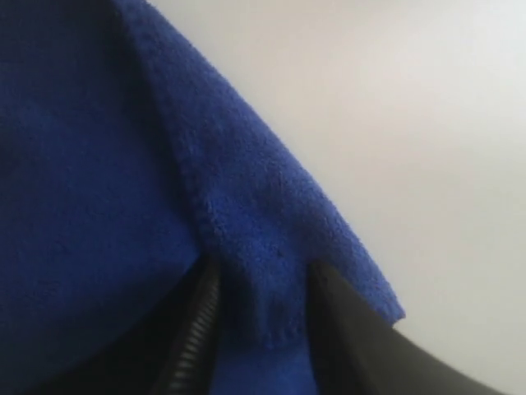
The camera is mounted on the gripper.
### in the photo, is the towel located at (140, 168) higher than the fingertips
yes

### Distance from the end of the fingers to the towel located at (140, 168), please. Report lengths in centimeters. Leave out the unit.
4.9

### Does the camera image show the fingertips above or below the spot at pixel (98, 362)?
above

